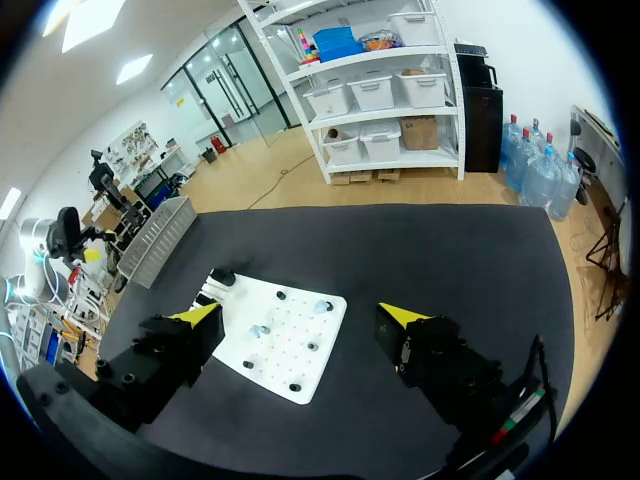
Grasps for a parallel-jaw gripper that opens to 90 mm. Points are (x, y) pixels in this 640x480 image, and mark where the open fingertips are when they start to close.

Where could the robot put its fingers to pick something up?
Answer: [[218, 291], [232, 267]]

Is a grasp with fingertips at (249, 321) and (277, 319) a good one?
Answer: No

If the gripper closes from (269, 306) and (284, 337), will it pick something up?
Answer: No

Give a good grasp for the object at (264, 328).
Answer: [[258, 321], [265, 342]]

